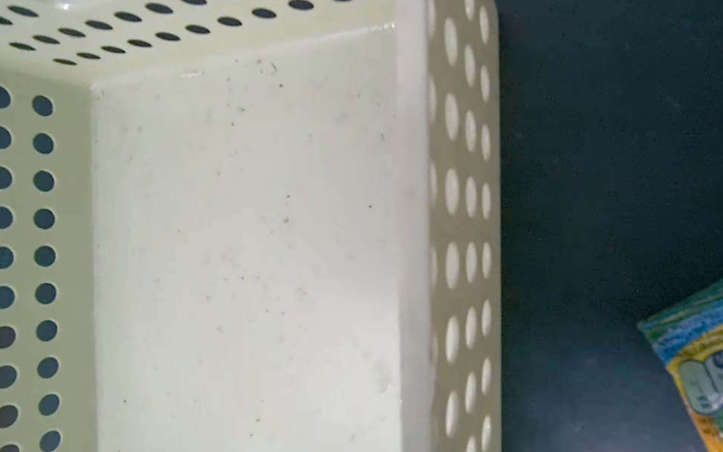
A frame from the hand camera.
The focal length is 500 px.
**Question:** the spot at pixel (587, 205) vs the basket seen at (412, 192), which is further away
**Answer:** The spot at pixel (587, 205)

**Question:** For the spot at pixel (692, 215) and the spot at pixel (328, 384), which is farther from the camera?
**Answer:** The spot at pixel (328, 384)

**Question:** Of the spot at pixel (144, 132) and the spot at pixel (458, 408), which is a longer way from the camera?
**Answer:** The spot at pixel (144, 132)

**Question:** Which one's nearer, the spot at pixel (557, 175) or the spot at pixel (329, 246)?
**Answer:** The spot at pixel (557, 175)

**Question:** Quick check: how far is the spot at pixel (458, 408) from the basket seen at (412, 192)?
**Answer:** 4.9 centimetres

